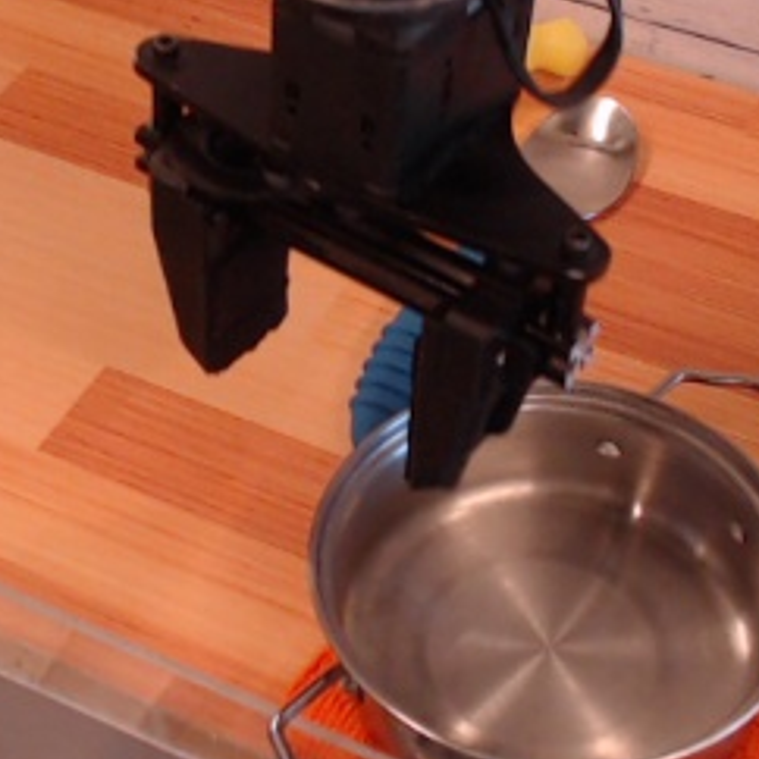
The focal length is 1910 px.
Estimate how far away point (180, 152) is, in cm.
36.8
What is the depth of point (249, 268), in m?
0.390
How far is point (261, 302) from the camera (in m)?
0.401
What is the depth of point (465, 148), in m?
0.350
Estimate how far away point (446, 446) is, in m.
0.361
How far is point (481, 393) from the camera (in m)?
0.347
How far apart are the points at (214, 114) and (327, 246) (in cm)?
3.3
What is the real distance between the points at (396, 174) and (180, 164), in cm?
5.2
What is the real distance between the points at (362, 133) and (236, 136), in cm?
4.6
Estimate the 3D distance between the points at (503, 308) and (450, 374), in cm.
1.7
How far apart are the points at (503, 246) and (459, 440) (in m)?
0.045
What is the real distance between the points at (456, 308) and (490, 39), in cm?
4.9
